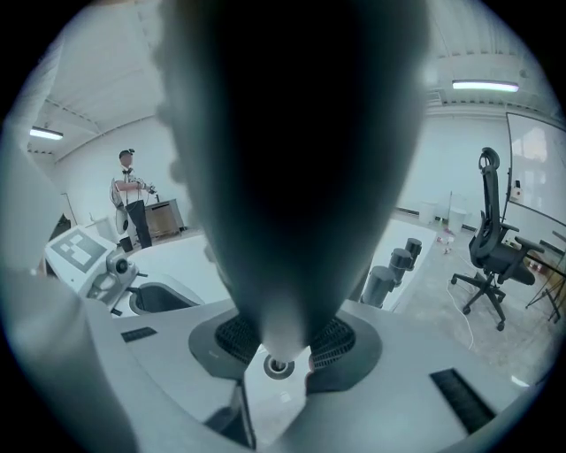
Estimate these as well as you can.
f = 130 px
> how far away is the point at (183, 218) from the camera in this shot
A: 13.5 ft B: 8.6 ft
B
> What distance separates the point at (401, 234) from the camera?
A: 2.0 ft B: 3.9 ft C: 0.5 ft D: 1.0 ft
A
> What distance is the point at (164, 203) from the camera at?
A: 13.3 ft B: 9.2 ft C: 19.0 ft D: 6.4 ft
D
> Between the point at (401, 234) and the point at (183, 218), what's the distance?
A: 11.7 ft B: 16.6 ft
A
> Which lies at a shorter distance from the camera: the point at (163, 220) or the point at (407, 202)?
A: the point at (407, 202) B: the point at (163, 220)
B
